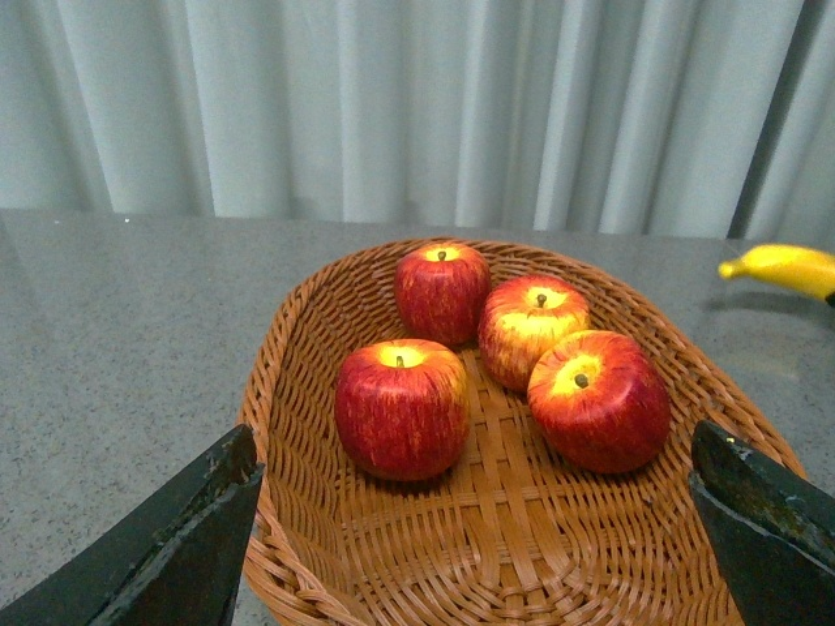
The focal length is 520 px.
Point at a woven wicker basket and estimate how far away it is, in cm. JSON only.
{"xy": [519, 537], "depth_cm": 24.5}
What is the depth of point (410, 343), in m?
0.269
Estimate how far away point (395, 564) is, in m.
0.232
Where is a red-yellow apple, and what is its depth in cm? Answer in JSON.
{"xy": [535, 309], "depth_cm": 31.2}
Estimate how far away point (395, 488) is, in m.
0.268
